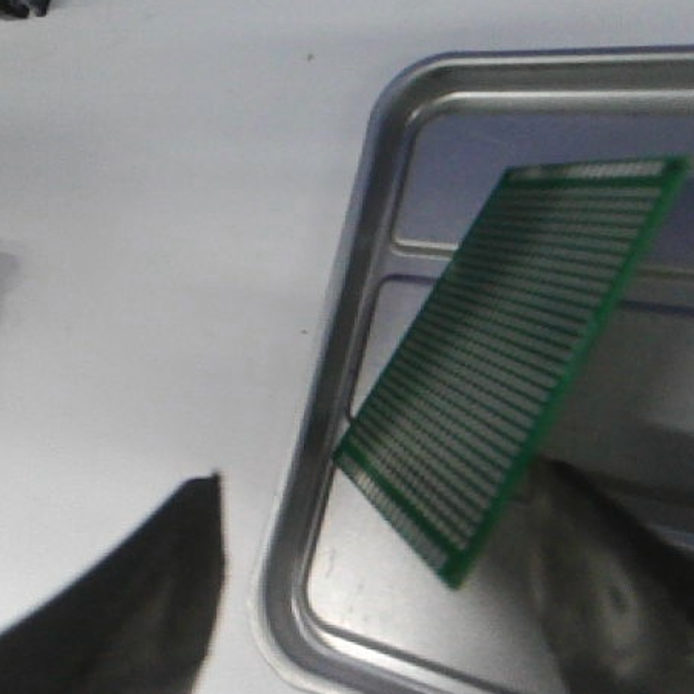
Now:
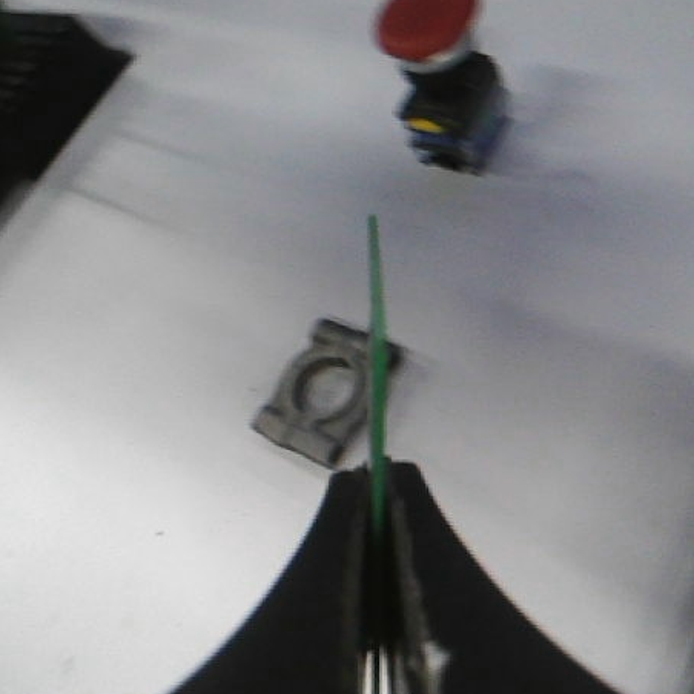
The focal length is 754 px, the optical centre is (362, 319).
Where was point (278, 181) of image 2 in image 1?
out of view
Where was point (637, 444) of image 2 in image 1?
[225, 270]
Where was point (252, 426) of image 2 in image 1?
out of view
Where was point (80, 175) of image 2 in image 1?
out of view
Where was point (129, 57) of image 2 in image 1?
out of view
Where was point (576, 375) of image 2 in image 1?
[160, 213]
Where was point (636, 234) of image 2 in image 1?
[202, 31]
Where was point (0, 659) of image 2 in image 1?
out of view
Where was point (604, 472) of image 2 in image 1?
[196, 312]
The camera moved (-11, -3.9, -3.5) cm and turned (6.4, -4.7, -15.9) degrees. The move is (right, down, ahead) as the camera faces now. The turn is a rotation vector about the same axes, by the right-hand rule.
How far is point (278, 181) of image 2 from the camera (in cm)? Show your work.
In image 1: out of view, so can't triangulate
Estimated depth: about 36.2 cm
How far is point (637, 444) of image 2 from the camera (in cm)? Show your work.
In image 1: (225, 270)
Lens distortion: small
Corrected for the turn = (225, 270) rotated by (-6.4, 4.7, 15.9) degrees = (295, 327)
Shift in x = 295 - 637 = -342 px
Pixels from centre = 295 - 362 = -67 px
Depth = (focal length * move right - pixels from centre * move ahead) / shift = (754 * (-11) - (-67) * (-3.5)) / (-342) = (-8294 - 234.5) / (-342) = -8528.5 / (-342) = 24.9 cm
